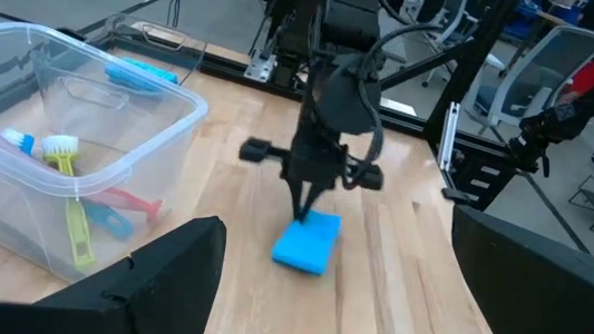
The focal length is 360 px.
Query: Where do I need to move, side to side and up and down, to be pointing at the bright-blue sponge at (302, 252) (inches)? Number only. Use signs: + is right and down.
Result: [-0.4, 7.7]
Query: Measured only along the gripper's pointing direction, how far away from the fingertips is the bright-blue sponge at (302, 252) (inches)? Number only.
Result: 10.5
